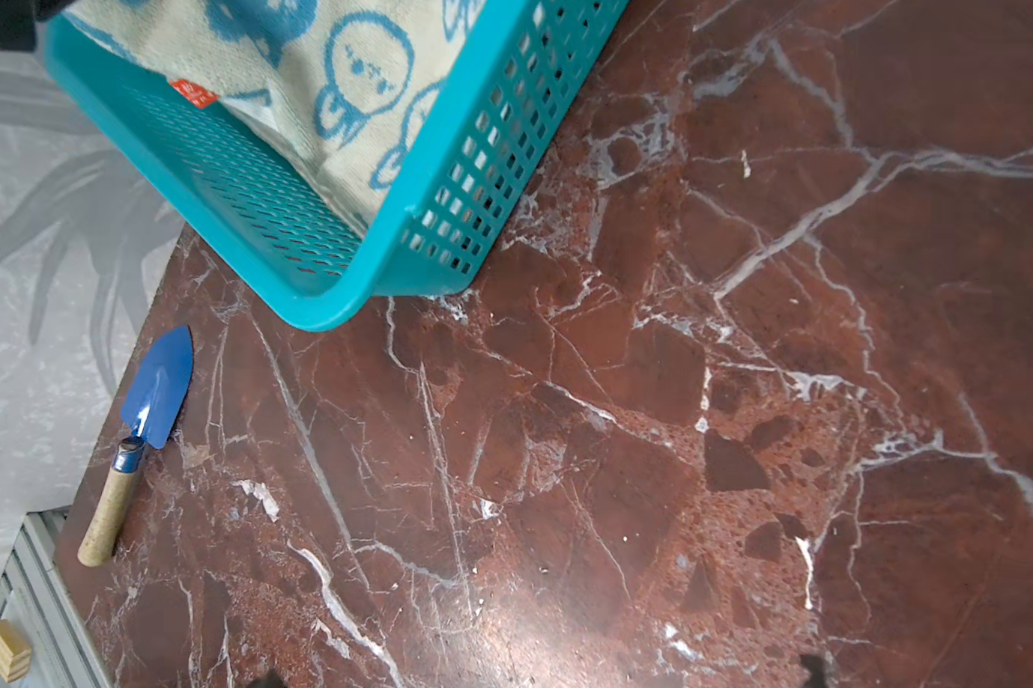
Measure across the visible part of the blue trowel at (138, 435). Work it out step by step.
True size ≈ 20.8 cm
Edge pixels: (85, 564), (184, 326)
Size in pixels = √((184 - 85)² + (564 - 326)²) = 258 px
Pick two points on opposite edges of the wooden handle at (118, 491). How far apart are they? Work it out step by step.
True size ≈ 11.4 cm
Edge pixels: (89, 566), (139, 439)
Size in pixels = √((139 - 89)² + (566 - 439)²) = 136 px
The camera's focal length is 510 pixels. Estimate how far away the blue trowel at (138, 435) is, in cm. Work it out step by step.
Depth = focal length · true size / size in pixels = 510 · 20.8 / 258 = 41.1 cm
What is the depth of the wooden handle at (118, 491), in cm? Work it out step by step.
Depth = focal length · true size / size in pixels = 510 · 11.4 / 136 = 42.8 cm
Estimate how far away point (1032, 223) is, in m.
0.185
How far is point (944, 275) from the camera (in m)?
0.195
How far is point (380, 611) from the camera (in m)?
0.309
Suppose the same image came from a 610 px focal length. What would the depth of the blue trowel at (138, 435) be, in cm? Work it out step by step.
Depth = focal length · true size / size in pixels = 610 · 20.8 / 258 = 49.2 cm
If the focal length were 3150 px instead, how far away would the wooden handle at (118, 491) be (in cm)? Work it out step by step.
Depth = focal length · true size / size in pixels = 3150 · 11.4 / 136 = 264.0 cm
